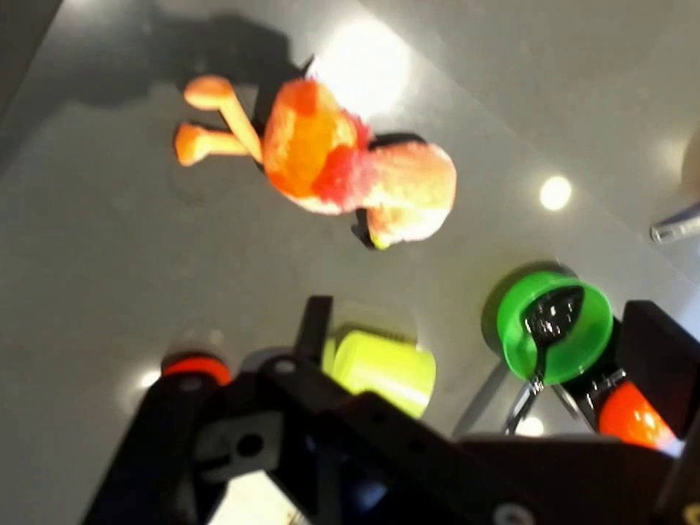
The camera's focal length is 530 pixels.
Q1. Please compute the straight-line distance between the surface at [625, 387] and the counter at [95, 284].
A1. 52.6 cm

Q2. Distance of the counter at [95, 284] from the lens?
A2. Roughly 48.1 cm.

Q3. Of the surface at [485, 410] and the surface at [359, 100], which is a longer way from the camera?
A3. I'd go with the surface at [485, 410].

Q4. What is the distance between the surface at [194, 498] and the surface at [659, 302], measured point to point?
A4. 65.4 cm or so.

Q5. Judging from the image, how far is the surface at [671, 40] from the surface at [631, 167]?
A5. Close to 12.1 cm.

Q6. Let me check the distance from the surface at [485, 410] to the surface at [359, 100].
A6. That's roughly 39.0 cm.

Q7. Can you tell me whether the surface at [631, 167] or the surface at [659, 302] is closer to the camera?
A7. It's the surface at [631, 167].

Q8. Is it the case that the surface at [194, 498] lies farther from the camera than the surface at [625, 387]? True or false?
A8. false

